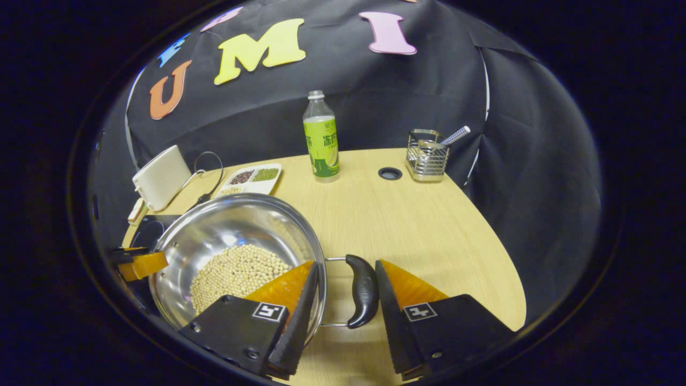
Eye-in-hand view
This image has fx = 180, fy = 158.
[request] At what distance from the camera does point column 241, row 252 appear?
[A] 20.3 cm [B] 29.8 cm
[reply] A
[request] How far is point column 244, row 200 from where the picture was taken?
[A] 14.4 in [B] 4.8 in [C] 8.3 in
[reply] C
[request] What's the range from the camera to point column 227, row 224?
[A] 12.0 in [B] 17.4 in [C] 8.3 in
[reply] C
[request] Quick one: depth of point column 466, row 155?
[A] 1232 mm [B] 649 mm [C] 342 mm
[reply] B
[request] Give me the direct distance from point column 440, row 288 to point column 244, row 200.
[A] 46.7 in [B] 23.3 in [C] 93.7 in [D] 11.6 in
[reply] D
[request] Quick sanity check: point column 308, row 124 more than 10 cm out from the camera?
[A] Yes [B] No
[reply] A
